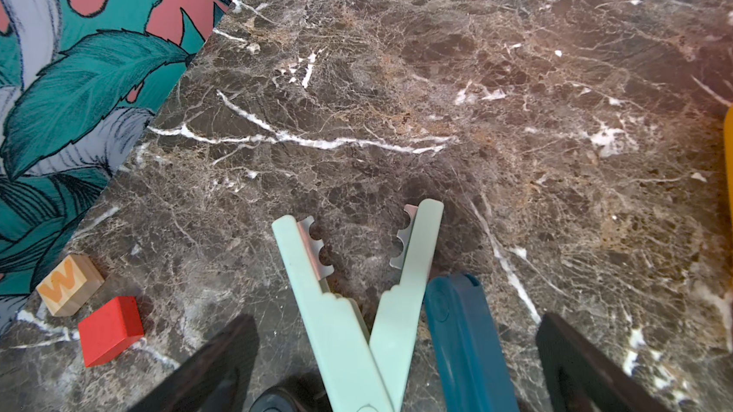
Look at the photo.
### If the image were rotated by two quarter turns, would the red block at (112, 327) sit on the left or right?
Right

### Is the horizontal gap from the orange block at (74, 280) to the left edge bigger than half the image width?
No

